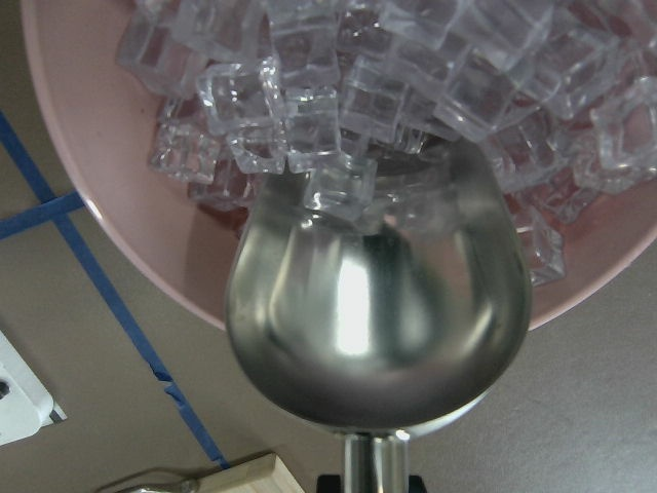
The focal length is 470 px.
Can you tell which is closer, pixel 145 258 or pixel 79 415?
pixel 145 258

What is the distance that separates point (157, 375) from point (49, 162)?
14.4cm

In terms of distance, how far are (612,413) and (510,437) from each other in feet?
0.215

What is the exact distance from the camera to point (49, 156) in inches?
9.84

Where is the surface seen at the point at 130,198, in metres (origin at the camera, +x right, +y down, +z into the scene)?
(-0.073, -0.017, 0.174)

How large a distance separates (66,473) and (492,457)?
307 millimetres

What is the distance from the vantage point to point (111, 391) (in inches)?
12.35

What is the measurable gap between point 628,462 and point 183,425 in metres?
0.304

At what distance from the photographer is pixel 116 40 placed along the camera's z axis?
0.168 meters

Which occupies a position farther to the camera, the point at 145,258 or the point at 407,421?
the point at 145,258

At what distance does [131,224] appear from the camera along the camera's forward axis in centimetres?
17.0

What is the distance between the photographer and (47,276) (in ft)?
0.919

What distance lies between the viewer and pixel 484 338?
145mm

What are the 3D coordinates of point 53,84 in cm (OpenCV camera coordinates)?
(-8.9, -5.2, 15.3)

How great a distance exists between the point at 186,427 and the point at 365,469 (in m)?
0.225

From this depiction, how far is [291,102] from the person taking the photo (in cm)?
17.7

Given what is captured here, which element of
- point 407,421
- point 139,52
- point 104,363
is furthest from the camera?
point 104,363

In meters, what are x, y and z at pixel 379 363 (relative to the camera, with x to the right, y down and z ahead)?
(0.015, 0.035, 0.142)

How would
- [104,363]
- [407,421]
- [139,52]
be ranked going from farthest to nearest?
[104,363] → [139,52] → [407,421]

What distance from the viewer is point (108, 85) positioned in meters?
0.170

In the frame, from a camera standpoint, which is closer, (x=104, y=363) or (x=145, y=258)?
(x=145, y=258)

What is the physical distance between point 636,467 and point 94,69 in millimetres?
395

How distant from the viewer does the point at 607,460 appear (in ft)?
1.054
